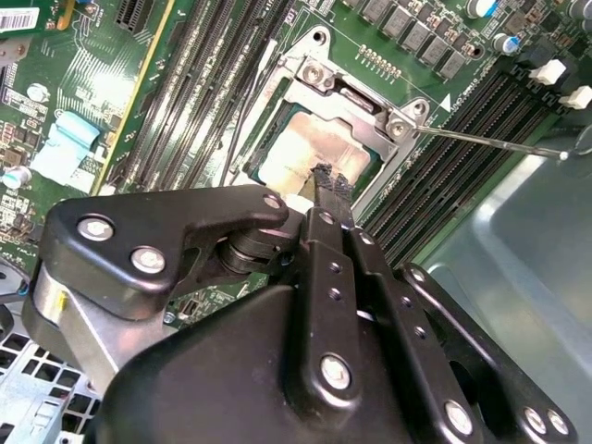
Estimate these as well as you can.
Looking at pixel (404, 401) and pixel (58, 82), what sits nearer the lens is pixel (404, 401).
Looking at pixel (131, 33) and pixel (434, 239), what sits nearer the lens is pixel (131, 33).
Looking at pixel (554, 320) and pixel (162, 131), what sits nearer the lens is pixel (554, 320).
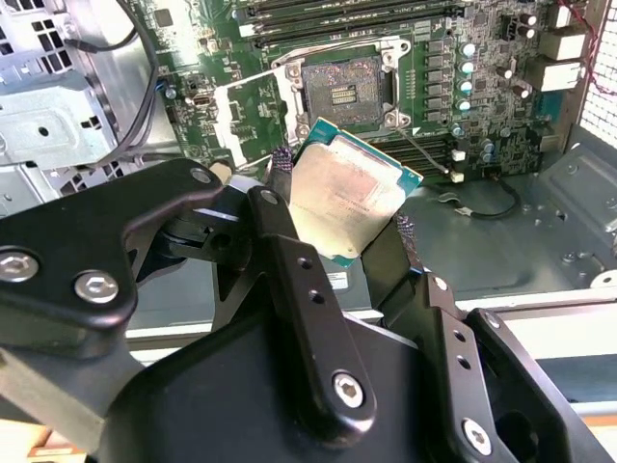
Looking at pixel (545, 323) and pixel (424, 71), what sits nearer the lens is pixel (545, 323).
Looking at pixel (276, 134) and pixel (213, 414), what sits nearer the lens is pixel (213, 414).
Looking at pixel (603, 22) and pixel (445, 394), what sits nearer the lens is pixel (445, 394).
